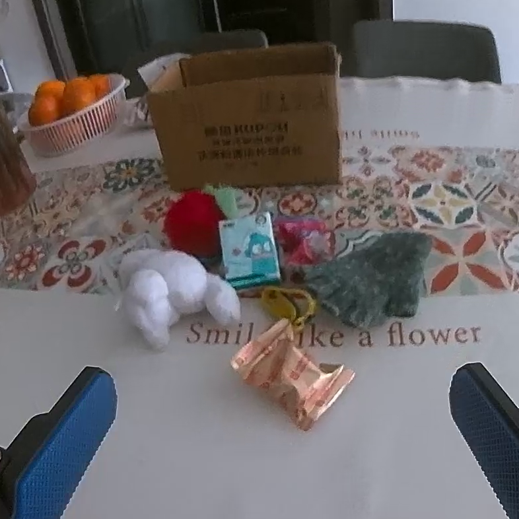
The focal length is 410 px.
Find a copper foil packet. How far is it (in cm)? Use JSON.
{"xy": [270, 363], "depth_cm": 31.0}
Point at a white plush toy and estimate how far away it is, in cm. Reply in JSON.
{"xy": [168, 286], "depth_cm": 35.6}
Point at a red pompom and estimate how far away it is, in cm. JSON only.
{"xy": [193, 217], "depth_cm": 41.2}
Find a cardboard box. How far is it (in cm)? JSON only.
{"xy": [241, 116], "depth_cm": 45.8}
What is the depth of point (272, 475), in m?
0.273
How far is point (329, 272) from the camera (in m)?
0.366
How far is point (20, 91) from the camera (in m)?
1.684
